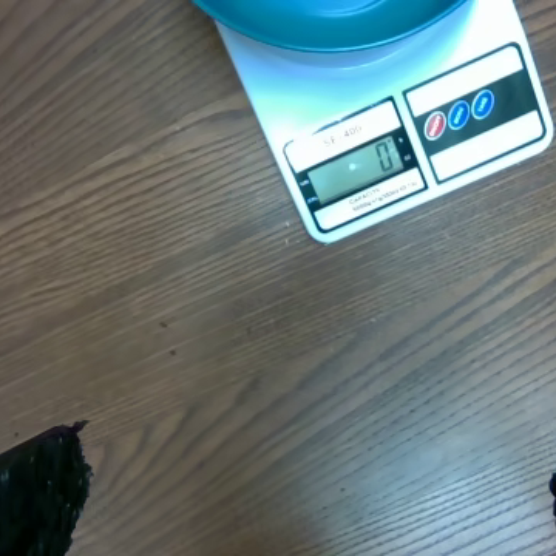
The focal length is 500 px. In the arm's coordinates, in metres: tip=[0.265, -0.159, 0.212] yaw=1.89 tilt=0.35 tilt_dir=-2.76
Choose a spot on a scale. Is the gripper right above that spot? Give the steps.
Scale: at (397, 121)
Going straight down, the gripper lands at: (338, 297)
Error right in the picture ≈ 0.032 m
Error up in the picture ≈ 0.103 m
Picture right, in the arm's axes = (cos(yaw), sin(yaw)) = (cos(1.89), sin(1.89)) = (-0.314, 0.949)
Picture up, in the arm's axes = (-sin(yaw), cos(yaw)) = (-0.949, -0.314)
Move = error right * picture right + error up * picture up = 0.032 * (-0.314, 0.949) + 0.103 * (-0.949, -0.314) = (-0.108, -0.002) m
New position = tip + move = (0.265, -0.159) + (-0.108, -0.002) = (0.157, -0.161) m
Length of the move = sqrt((-0.108)^2 + (-0.002)^2) = 0.108 m
Lined up (within 0.02 m)? 0.108 >= 0.02, so no
